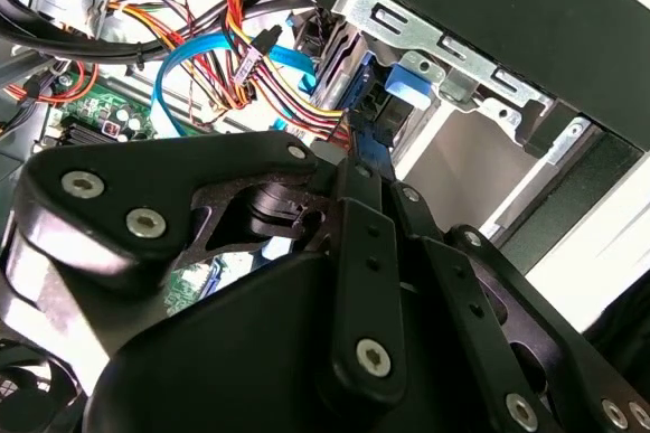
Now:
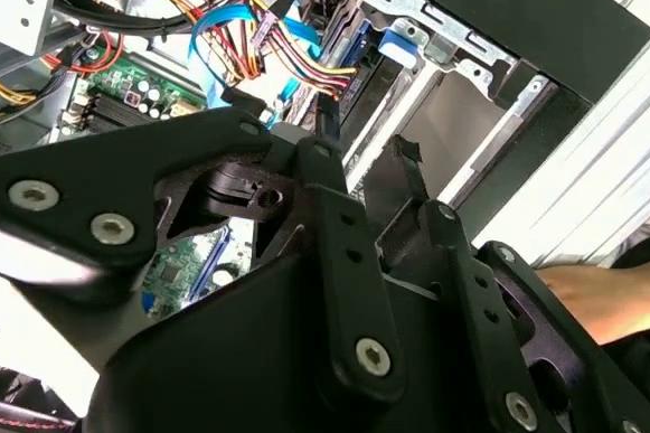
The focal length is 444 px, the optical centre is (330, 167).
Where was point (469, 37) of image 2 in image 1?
[495, 74]
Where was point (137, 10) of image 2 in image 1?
[114, 33]
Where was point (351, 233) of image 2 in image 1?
on the gripper
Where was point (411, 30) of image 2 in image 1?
[424, 65]
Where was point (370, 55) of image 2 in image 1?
[375, 94]
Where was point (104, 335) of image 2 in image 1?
on the gripper
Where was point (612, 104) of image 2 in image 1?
hidden
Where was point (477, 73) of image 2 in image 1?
[502, 113]
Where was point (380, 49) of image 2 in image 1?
[387, 88]
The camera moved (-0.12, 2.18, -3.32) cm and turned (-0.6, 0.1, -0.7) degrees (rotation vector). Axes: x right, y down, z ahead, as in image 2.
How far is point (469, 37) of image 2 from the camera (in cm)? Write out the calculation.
Same point in image 1: (495, 74)
Lens distortion: small
Without the rotation = (495, 74) rotated by (0.6, -0.1, 0.7) degrees = (496, 71)
Parallax in y = 71 - 37 = 34 px
Pixels from centre = 71 - 167 = -96 px
Depth = (focal length * move down - pixels from centre * move ahead) / parallax = (444 * 2.18 - (-96) * (-3.32)) / 34 = (967.92 - 318.72) / 34 = 649.2 / 34 = 19.1 cm
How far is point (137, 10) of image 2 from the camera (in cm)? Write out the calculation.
Same point in image 1: (114, 33)
Lens distortion: small
Without the rotation = (114, 33) rotated by (0.6, -0.1, 0.7) degrees = (114, 25)
Parallax in x = 114 - 137 = -23 px
Pixels from centre = 114 - 330 = -216 px
Depth = (focal length * move right - pixels from centre * move ahead) / parallax = (444 * (-0.12) - (-216) * (-3.32)) / (-23) = (-53.28 - 717.12) / (-23) = -770.4 / (-23) = 33.5 cm
